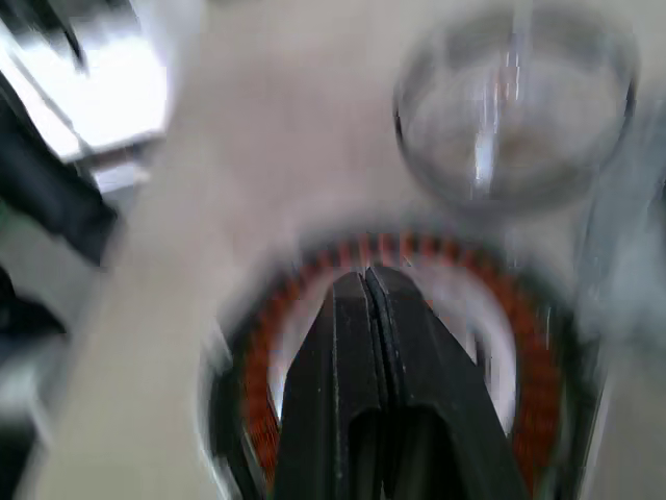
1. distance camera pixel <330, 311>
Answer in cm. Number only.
7.5
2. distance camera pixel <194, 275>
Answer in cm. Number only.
18.1
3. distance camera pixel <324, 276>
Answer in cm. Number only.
12.8
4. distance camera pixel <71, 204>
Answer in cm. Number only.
83.2
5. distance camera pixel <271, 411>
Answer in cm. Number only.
10.5
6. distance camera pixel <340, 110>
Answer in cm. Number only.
22.6
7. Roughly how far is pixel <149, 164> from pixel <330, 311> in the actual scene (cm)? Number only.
21.5
